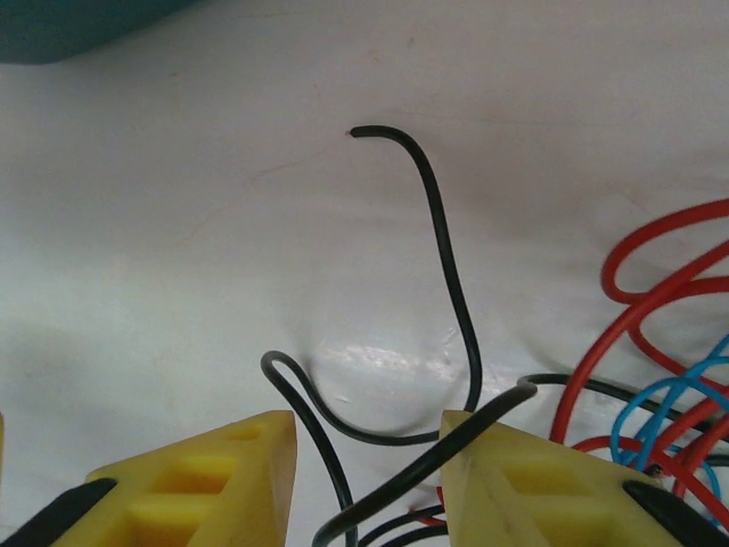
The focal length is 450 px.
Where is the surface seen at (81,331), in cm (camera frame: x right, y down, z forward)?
(-12.9, 2.6, 20.4)

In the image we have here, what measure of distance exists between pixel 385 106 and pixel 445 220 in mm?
39

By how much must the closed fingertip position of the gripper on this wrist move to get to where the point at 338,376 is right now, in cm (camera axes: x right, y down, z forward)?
(-1.0, 0.5, 7.3)

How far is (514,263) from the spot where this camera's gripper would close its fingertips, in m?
0.07

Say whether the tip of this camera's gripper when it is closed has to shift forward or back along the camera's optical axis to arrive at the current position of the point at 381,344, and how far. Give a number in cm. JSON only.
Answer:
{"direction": "forward", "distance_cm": 6.4}

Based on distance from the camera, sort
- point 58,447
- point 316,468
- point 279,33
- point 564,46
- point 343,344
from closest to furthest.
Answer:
1. point 564,46
2. point 279,33
3. point 343,344
4. point 316,468
5. point 58,447

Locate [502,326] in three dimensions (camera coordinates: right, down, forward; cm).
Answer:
(4.5, 1.7, 14.3)

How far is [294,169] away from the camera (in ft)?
0.49

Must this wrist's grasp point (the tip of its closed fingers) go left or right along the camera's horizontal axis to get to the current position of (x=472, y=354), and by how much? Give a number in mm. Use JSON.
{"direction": "right", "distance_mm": 35}

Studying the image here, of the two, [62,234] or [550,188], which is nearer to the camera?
[550,188]

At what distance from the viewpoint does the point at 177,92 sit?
15.4 cm

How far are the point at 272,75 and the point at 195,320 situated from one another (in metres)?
0.10

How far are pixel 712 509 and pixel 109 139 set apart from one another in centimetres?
23.4

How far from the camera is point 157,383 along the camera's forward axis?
0.650ft

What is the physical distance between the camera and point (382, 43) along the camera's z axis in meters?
0.13

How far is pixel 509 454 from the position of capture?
72 millimetres

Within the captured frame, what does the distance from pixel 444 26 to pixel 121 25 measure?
0.10m

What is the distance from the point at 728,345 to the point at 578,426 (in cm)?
4.8

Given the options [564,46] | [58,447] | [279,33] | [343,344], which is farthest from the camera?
[58,447]

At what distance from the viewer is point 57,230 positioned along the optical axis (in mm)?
190

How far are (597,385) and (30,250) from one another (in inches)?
9.23

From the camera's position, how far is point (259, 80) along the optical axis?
0.14m

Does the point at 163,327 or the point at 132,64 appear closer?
the point at 132,64

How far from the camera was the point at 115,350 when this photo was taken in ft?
0.66

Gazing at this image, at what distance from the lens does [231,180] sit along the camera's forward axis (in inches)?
6.19

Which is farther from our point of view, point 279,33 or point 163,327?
point 163,327

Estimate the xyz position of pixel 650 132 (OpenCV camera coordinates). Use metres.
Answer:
(0.075, -0.037, 0.115)
